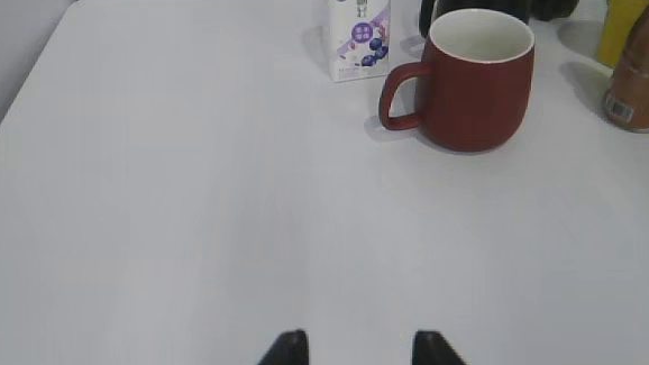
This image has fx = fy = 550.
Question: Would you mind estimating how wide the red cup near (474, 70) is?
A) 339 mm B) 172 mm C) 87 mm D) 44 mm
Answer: C) 87 mm

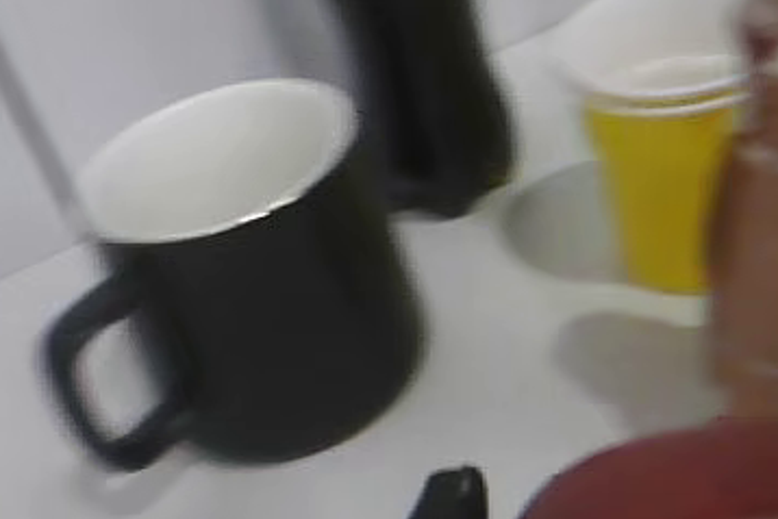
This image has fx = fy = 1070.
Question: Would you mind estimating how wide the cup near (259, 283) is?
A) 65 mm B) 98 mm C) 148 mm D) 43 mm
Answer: B) 98 mm

